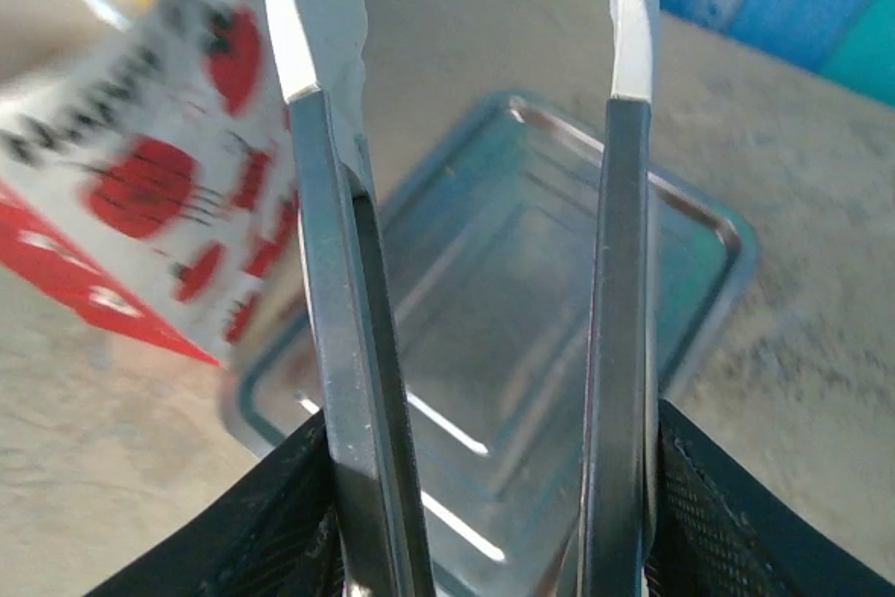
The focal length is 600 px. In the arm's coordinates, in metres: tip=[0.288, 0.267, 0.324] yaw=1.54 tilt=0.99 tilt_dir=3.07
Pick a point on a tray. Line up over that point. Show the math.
Tray: pixel (713, 233)
Where the gripper would land: (469, 526)
Error right in the picture: about 0.192 m
Error up in the picture: about 0.209 m
Picture right, in the arm's axes = (cos(yaw), sin(yaw)) = (cos(1.54), sin(1.54)) = (0.031, 1.000)
Picture up, in the arm's axes = (-sin(yaw), cos(yaw)) = (-1.000, 0.031)
Move = error right * picture right + error up * picture up = 0.192 * (0.031, 1.000) + 0.209 * (-1.000, 0.031) = (-0.203, 0.198) m
Goal = tip + move = (0.288, 0.267) + (-0.203, 0.198) = (0.085, 0.465) m
Distance to move = sqrt((-0.203)^2 + 0.198^2) = 0.284 m
Lined up before the move (within 0.02 m)? 0.284 >= 0.02, so no
